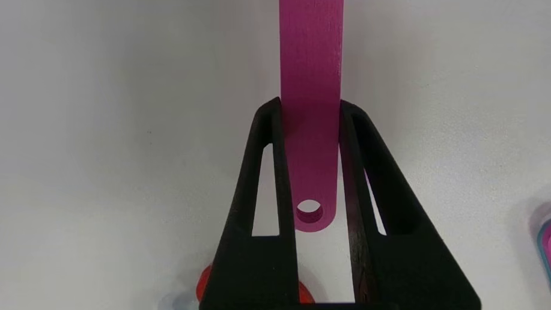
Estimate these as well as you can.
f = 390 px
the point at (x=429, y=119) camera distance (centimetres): 15
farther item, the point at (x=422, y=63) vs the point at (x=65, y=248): point at (x=65, y=248)
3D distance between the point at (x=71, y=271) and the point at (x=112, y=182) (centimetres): 5
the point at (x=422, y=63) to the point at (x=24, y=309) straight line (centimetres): 20
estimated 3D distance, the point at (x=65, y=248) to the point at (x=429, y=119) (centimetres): 16
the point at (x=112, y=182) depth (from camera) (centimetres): 16
